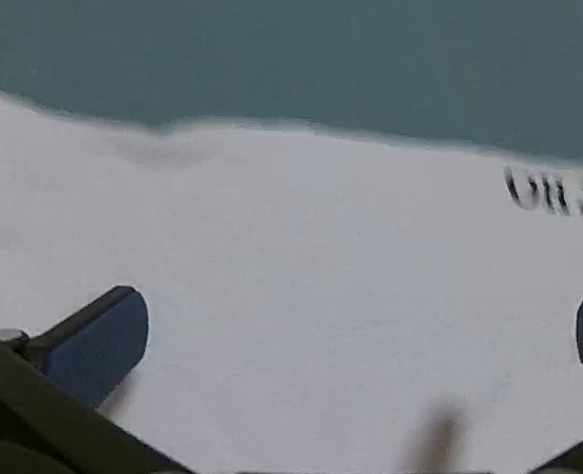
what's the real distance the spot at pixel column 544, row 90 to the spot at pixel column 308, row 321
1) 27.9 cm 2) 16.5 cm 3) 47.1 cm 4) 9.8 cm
2
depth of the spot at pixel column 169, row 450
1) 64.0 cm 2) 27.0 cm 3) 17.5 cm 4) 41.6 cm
3
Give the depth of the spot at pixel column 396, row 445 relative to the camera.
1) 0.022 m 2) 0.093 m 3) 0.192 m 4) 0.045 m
3
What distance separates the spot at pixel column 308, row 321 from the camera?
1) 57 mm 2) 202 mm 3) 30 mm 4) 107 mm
2
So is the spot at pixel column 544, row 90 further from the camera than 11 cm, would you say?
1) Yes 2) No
1
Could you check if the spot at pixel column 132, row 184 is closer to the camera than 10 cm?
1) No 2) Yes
1
